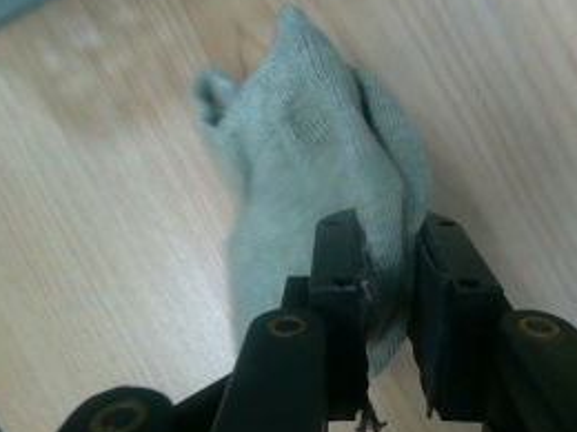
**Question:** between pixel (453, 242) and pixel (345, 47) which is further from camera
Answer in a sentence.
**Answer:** Between pixel (453, 242) and pixel (345, 47), the more distant from the lens is pixel (345, 47).

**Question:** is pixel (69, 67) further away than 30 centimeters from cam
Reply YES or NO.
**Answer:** NO

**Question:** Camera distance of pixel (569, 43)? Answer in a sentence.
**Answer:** From the viewpoint of this photo, pixel (569, 43) is 14.0 centimeters away.

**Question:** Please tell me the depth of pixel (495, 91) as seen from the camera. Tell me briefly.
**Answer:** Pixel (495, 91) is at a depth of 14.2 centimeters.

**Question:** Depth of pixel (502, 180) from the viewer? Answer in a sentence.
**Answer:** Seen from the camera, pixel (502, 180) lies at a depth of 14.0 centimeters.

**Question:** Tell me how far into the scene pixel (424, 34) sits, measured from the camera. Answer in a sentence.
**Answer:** From the look of it, pixel (424, 34) is 14.6 centimeters from the camera.

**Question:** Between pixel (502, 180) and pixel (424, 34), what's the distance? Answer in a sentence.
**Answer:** In the real scene, pixel (502, 180) and pixel (424, 34) are separated by 5.1 centimeters, point to point.

